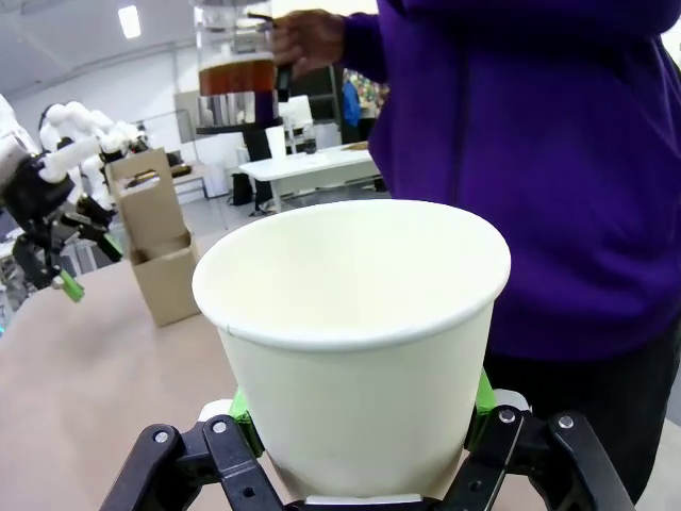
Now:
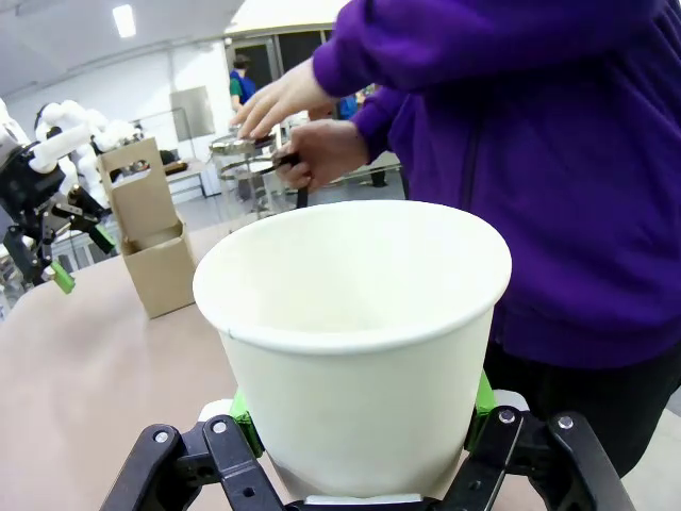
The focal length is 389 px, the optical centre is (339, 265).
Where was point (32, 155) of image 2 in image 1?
[42, 166]
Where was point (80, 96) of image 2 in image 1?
[84, 96]
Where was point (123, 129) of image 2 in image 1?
[127, 131]
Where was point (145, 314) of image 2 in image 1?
[153, 323]
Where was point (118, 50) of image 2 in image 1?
[123, 50]
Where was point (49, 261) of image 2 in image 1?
[58, 270]
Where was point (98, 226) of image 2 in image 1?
[106, 235]
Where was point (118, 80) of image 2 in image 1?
[122, 80]
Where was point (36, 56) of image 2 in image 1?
[41, 56]
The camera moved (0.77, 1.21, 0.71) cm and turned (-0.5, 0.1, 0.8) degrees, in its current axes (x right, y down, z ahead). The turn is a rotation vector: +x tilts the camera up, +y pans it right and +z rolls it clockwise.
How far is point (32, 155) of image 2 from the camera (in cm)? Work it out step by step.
Match in image 1: (42, 166)
Lens distortion: too large to triangulate
Depth by eye ≈ 31.4 cm
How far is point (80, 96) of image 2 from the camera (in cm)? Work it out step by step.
Match in image 1: (84, 96)
Lens distortion: too large to triangulate
Depth by eye ≈ 469.5 cm
